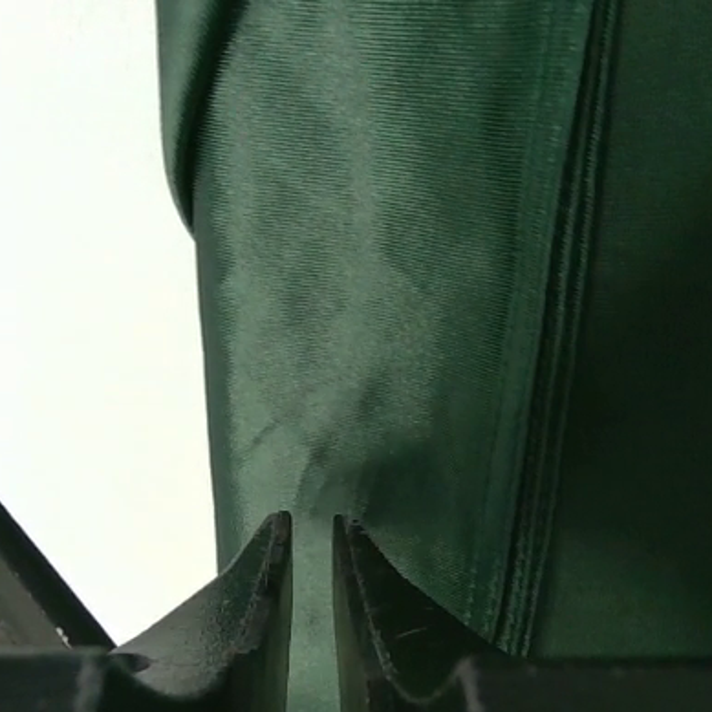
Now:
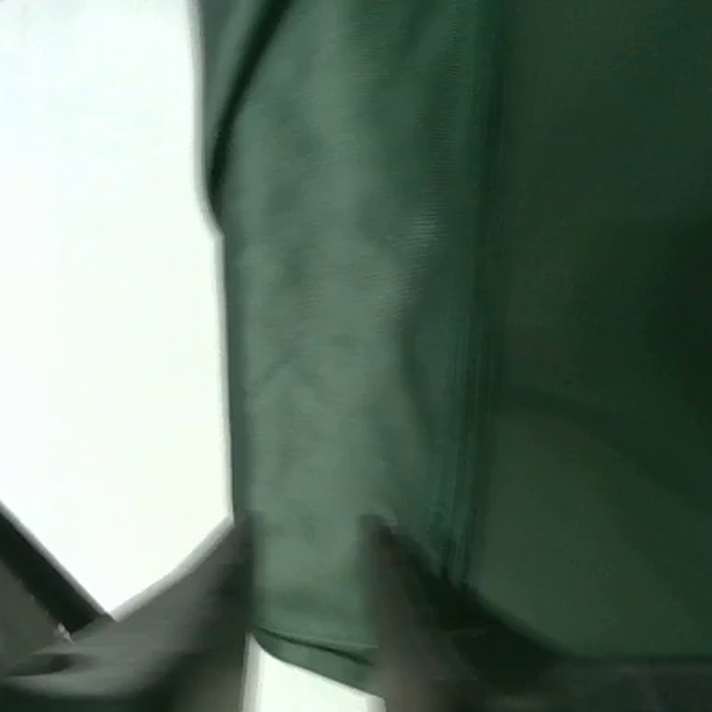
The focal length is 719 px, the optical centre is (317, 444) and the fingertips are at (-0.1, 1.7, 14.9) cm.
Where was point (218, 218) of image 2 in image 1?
[195, 223]
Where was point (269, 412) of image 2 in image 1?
[261, 483]
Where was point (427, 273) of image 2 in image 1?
[476, 324]
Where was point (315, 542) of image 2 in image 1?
[315, 641]
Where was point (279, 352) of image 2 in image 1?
[274, 410]
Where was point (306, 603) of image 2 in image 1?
out of view
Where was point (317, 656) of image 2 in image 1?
out of view
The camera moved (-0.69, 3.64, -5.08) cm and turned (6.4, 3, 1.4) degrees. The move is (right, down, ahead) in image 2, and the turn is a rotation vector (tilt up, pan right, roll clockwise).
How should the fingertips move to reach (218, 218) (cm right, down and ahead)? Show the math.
Match in image 1: (195, 223)
Lens distortion: small
Without the rotation = (195, 223) rotated by (-6.4, -3, -1.4) degrees = (155, 310)
Shift in y = 310 − 218 = 92 px
Pixels from centre = 310 − 444 = -134 px
Depth = (focal length × move down − pixels from centre × move ahead) / shift = (719 × 3.64 − (-134) × (-5.08)) / 92 = (2617.16 − 680.72) / 92 = 1936.44 / 92 = 21.0 cm
Right of the camera = (x − centre x) × depth / focal length = (218 − 317) × 21.0 / 719 = -2.9 cm
Down from the camera = (y − centre y) × depth / focal length = (218 − 444) × 21.0 / 719 = -6.6 cm
From the fingertips = (right, down, depth) − fingertips = (-2.9, -6.6, 21.0) − (-0.1, 1.7, 14.9) = (-2.8, -8.3, 6.1) cm
Between the fingers? no
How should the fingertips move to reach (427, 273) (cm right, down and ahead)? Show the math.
Match in image 1: (476, 324)
Lens distortion: small
Without the rotation = (476, 324) rotated by (-6.4, -3, -1.4) degrees = (433, 403)
Shift in y = 403 − 273 = 130 px
Pixels from centre = 403 − 444 = -41 px
Depth = (focal length × move down − pixels from centre × move ahead) / shift = (719 × 3.64 − (-41) × (-5.08)) / 130 = (2617.16 − 208.28) / 130 = 2408.88 / 130 = 18.5 cm
Right of the camera = (x − centre x) × depth / focal length = (427 − 317) × 18.5 / 719 = 2.8 cm
Down from the camera = (y − centre y) × depth / focal length = (273 − 444) × 18.5 / 719 = -4.4 cm
From the fingertips = (right, down, depth) − fingertips = (2.8, -4.4, 18.5) − (-0.1, 1.7, 14.9) = (2.9, -6.1, 3.6) cm
Between the fingers? no
